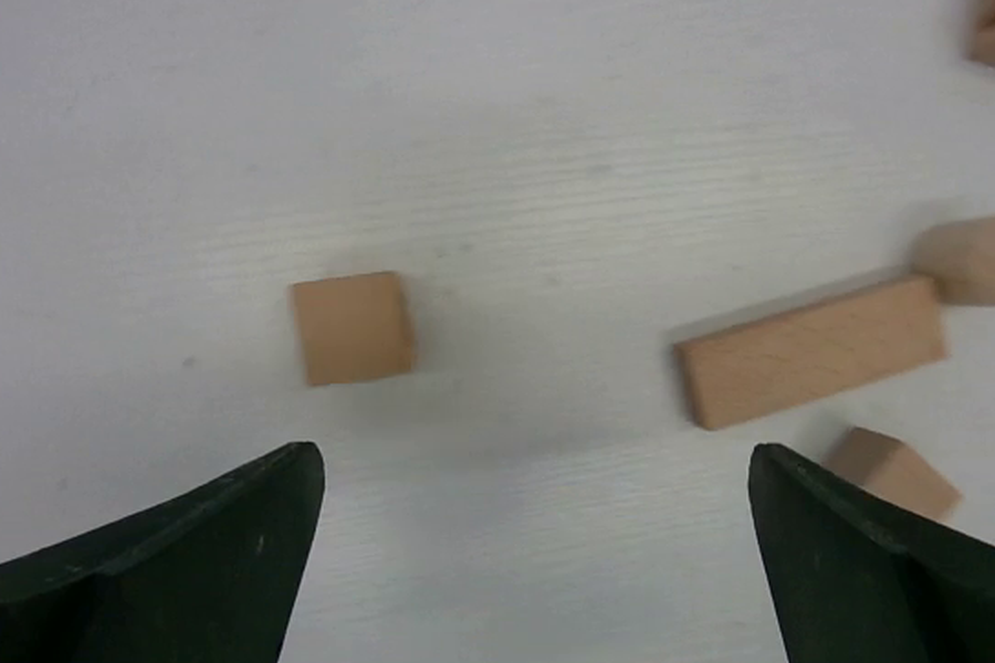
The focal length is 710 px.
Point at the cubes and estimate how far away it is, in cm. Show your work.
Location: (353, 326)
Edges: (298, 337), (411, 320)
Span in the image = sqrt((411 - 298)^2 + (337 - 320)^2) = 114 px
True span: about 3.3 cm
Depth = focal length * true span / span in the image = 710 * 3.3 / 114 = 20.6 cm
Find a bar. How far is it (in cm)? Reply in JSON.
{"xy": [811, 351], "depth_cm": 25.3}
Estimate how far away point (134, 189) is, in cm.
22.8
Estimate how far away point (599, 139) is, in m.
0.248
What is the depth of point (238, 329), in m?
0.235
